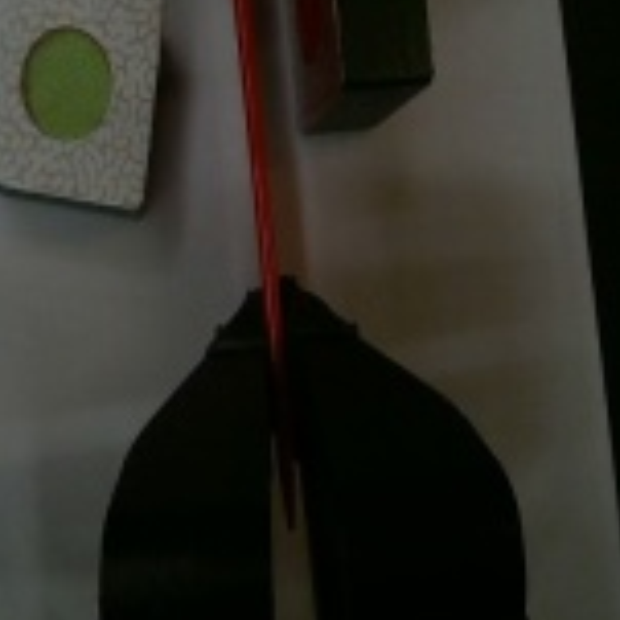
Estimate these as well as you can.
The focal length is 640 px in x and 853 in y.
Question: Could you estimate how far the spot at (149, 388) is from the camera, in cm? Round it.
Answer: around 14cm

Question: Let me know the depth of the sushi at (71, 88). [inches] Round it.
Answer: around 4in

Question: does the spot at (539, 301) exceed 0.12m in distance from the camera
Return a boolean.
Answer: true

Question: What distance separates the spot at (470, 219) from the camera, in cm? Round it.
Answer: around 16cm

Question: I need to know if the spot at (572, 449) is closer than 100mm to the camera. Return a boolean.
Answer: false

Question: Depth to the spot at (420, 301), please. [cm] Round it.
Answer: around 15cm

